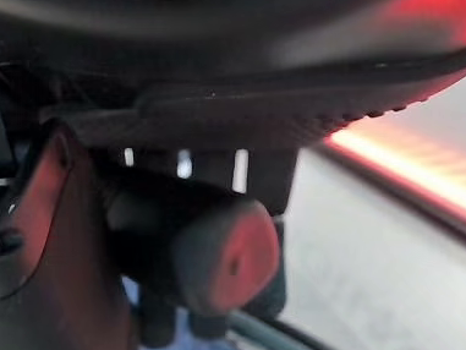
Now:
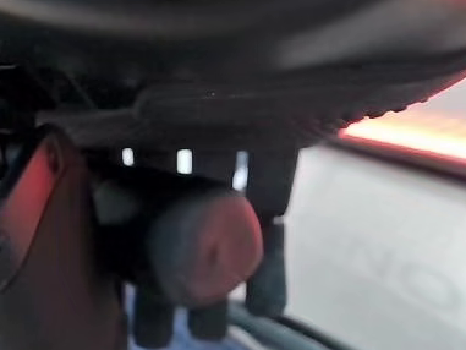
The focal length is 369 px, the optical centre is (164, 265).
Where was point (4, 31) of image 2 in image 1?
on the gripper
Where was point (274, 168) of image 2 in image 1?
on the gripper
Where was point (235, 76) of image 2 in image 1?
on the gripper
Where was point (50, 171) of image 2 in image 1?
on the gripper
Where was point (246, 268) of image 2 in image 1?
on the gripper
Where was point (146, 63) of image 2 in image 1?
on the gripper
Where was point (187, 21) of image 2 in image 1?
on the gripper
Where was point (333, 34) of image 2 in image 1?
on the gripper
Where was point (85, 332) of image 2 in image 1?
on the gripper
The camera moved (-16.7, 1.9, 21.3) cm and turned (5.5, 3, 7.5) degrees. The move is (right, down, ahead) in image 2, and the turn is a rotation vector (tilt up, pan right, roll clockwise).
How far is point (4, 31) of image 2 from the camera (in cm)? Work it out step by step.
In image 1: it moves with the camera, so can't triangulate
Estimated depth ≈ 4.5 cm
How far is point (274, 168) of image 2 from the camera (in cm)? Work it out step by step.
In image 1: it moves with the camera, so can't triangulate
Estimated depth ≈ 11.3 cm
